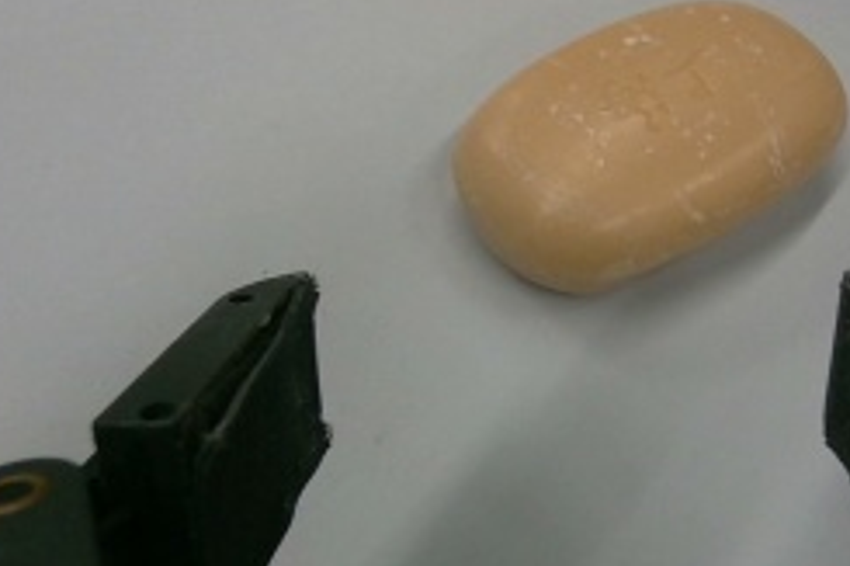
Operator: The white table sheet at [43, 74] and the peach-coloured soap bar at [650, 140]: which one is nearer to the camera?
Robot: Pretty sure it's the peach-coloured soap bar.
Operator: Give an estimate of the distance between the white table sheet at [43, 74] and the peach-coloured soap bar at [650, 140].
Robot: I get 6.0 inches.
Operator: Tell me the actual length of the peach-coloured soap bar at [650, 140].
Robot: About 3.4 inches.
